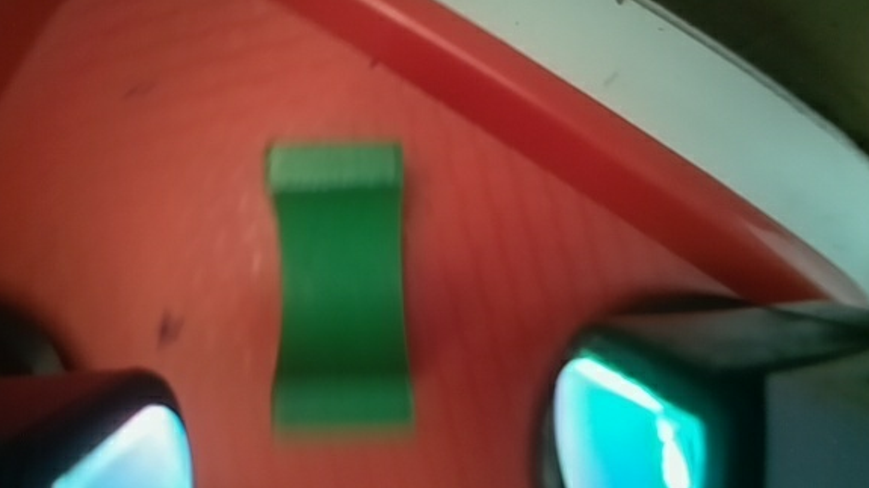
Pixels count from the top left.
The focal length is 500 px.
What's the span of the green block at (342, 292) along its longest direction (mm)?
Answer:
73 millimetres
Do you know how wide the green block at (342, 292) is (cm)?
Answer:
3.1 centimetres
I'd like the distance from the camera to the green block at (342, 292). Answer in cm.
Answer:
12.7 centimetres
